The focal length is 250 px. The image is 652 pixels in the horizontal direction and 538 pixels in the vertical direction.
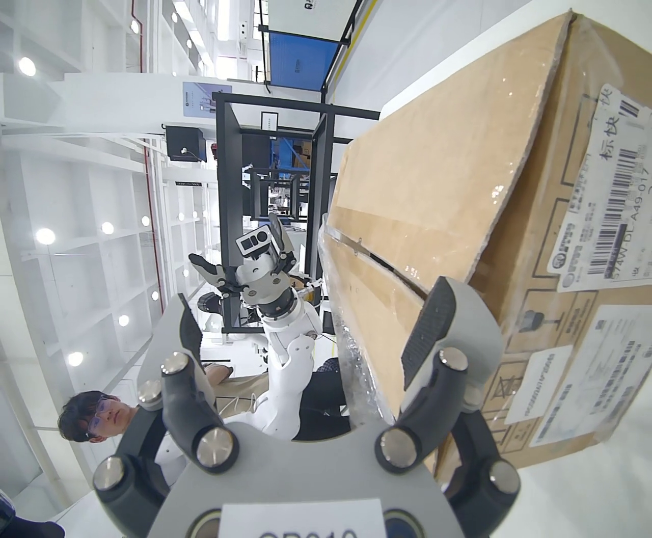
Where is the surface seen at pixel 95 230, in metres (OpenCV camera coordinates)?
(-3.407, -0.620, 3.708)

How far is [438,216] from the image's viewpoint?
0.126m

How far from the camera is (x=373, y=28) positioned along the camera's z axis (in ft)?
7.291

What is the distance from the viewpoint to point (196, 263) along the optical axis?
1.001 ft

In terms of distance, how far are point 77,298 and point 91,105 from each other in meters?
2.654

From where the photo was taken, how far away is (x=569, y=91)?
80 millimetres

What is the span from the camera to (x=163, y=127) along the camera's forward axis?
335.4 centimetres

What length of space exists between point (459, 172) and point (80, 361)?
4748 millimetres

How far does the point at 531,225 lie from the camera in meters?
0.096

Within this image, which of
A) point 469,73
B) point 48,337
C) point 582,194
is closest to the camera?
point 582,194

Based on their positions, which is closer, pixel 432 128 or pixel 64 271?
pixel 432 128

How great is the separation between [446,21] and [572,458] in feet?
6.312

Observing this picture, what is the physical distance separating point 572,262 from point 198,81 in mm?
4308

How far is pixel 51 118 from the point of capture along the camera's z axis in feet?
9.667

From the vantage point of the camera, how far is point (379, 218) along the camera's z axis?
7.98 inches

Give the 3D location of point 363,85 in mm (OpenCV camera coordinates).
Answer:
(482, -1871, 2408)

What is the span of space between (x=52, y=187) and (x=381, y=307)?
4714 millimetres

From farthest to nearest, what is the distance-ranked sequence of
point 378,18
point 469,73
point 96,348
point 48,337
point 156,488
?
point 96,348
point 48,337
point 378,18
point 469,73
point 156,488

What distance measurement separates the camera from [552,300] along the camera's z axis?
4.24 inches

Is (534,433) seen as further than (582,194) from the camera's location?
Yes

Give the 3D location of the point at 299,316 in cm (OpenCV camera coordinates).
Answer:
(-2.9, 8.1, 41.8)

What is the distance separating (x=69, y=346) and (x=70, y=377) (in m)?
0.412

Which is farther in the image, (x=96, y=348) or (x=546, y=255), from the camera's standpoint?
(x=96, y=348)
